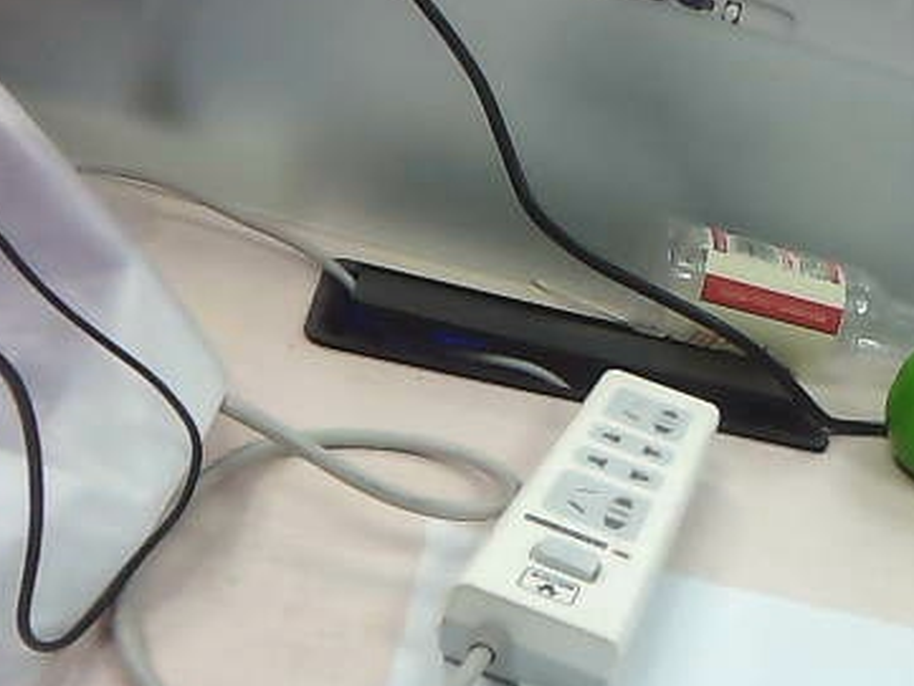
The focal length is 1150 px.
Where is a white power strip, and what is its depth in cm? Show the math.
Position in the image: (586, 535)
Edge pixels: (511, 502), (660, 566)
Size in the image = √((660 - 511)² + (566 - 502)²) = 162 px
Actual size ≈ 5.5 cm
Depth = focal length · actual size / size in the image = 1150 · 5.5 / 162 = 39.0 cm
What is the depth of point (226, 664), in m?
0.336
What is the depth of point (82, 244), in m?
0.407
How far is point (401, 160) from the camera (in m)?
0.636
